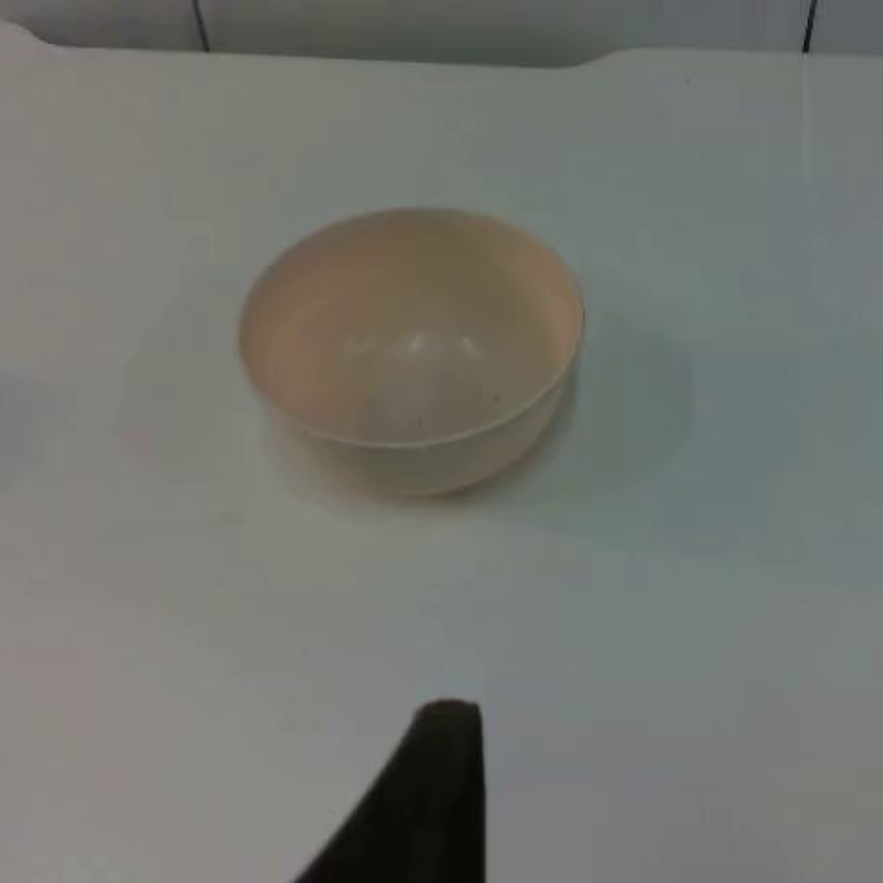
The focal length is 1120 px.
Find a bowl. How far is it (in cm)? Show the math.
Location: (412, 335)
Endpoints: (313, 236), (532, 443)
Size in the image = sqrt((532 - 313)^2 + (443 - 236)^2) = 301 px
Real size: about 13.7 cm
Depth = focal length * real size / size in the image = 1120 * 13.7 / 301 = 51.0 cm
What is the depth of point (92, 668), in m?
0.441
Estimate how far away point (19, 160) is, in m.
0.661
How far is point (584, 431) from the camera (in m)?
0.518
